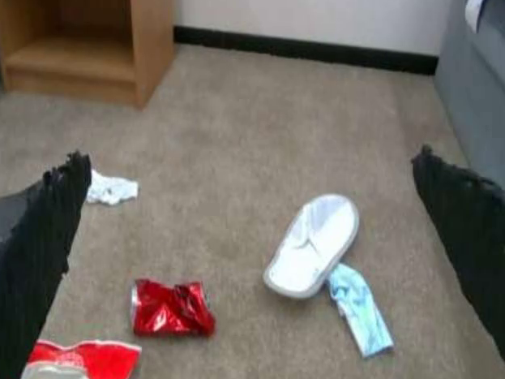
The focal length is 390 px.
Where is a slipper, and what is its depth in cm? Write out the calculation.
Position in the image: (323, 230)
Opposite edges: (287, 229), (337, 262)
Size in the image = √((337 − 287)² + (262 − 229)²) = 60 px
Real size ≈ 9.4 cm
Distance from the camera = focal length × real size / size in the image = 390 × 9.4 / 60 = 61.1 cm
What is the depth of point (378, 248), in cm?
69.4
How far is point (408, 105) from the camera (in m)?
1.076
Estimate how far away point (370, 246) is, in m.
0.697
